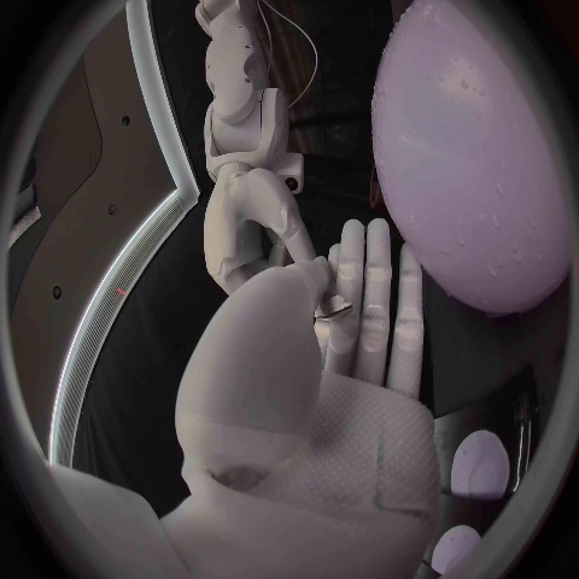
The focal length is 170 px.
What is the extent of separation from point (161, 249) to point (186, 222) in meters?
0.278

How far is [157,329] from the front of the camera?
689 mm

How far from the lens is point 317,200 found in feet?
3.159

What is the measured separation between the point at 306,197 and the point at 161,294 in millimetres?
1046

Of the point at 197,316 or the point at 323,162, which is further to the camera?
the point at 323,162

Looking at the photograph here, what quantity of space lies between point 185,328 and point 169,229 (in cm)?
86.2

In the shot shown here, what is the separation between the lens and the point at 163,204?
100.8 cm

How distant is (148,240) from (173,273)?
409 millimetres

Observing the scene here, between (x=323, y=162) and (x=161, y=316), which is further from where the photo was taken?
(x=323, y=162)

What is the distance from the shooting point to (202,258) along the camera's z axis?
0.909 m

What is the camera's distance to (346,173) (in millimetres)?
1003

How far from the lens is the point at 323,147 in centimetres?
93.2

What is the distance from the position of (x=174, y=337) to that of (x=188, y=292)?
0.709ft

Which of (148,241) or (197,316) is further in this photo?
(148,241)

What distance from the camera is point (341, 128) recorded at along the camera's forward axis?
0.810m

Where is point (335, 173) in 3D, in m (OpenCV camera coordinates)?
(0.321, -0.670, 1.025)

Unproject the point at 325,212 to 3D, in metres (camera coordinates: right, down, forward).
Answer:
(0.200, -0.364, 0.904)

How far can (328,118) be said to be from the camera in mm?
785

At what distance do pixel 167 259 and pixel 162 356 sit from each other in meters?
0.618

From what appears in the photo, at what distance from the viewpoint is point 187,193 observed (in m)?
1.171

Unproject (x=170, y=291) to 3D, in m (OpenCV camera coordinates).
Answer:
(-0.711, 0.005, 0.813)
